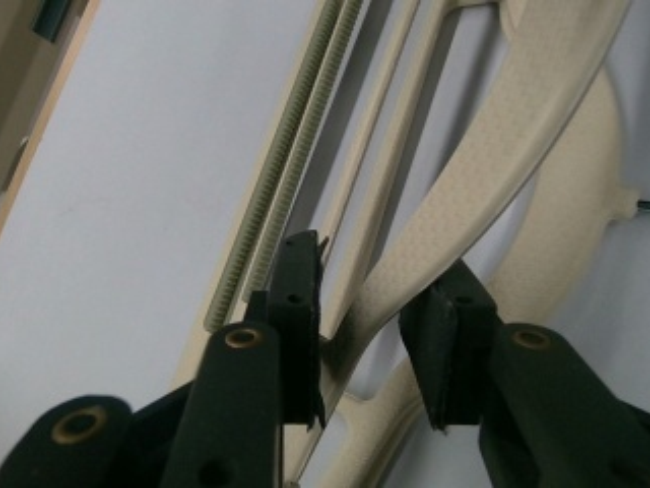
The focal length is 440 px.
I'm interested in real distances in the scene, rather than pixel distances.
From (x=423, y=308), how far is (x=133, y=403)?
0.555 feet

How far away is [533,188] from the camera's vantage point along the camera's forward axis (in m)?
0.129

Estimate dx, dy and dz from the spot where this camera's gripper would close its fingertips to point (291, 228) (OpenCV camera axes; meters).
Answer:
(-0.021, -0.014, 0.062)

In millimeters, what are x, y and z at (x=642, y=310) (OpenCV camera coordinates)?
(77, 16, 107)

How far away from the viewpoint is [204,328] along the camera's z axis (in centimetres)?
18.5

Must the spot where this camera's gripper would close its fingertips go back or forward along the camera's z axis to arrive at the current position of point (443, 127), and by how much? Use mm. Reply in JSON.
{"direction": "forward", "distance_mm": 38}

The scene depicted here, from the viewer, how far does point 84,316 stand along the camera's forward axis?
0.241 meters

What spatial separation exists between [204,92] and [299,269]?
18.7 centimetres

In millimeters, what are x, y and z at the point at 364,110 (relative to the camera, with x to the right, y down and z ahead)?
(15, -52, 173)

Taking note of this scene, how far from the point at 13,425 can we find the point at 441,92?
0.288m

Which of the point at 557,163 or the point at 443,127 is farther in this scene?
the point at 443,127

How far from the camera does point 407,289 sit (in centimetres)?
7.4

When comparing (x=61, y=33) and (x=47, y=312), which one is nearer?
(x=47, y=312)

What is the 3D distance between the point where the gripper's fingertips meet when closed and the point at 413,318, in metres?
0.030

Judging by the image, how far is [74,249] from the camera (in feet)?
0.882

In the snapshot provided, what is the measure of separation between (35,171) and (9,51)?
115.6 centimetres

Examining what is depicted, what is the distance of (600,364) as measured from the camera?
0.356 ft

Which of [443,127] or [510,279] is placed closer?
[510,279]

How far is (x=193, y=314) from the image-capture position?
0.632 ft

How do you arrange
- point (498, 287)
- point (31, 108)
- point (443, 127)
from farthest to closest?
point (31, 108)
point (443, 127)
point (498, 287)

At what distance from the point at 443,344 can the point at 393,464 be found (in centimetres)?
7.4

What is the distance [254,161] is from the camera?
0.200 metres

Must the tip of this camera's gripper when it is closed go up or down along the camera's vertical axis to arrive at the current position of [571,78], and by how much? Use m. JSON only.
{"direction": "up", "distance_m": 0.028}

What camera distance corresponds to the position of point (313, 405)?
77mm

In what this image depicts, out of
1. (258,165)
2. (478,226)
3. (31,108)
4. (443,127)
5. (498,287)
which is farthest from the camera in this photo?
(31,108)

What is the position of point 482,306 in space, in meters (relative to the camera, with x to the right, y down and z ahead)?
(0.024, 0.010, 0.069)

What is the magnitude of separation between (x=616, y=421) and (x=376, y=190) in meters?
0.114
